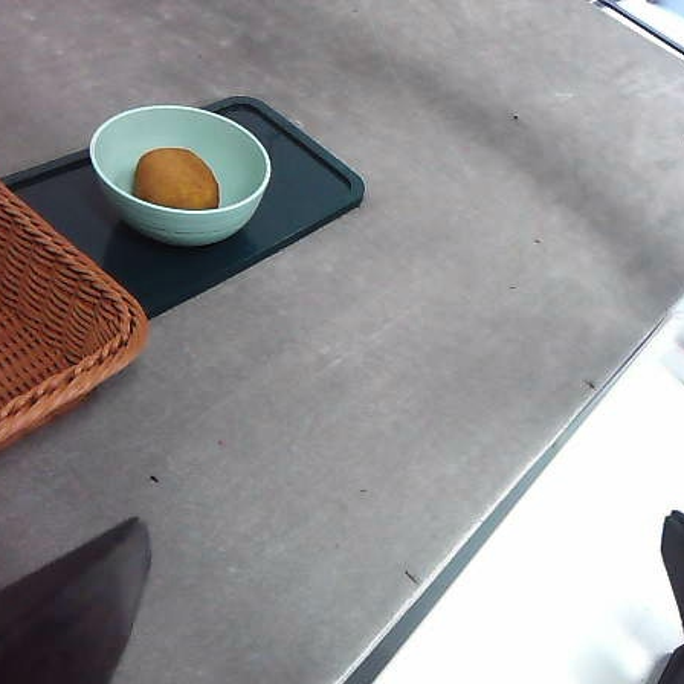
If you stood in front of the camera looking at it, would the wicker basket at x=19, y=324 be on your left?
No.
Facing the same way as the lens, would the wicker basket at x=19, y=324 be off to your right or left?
Left.
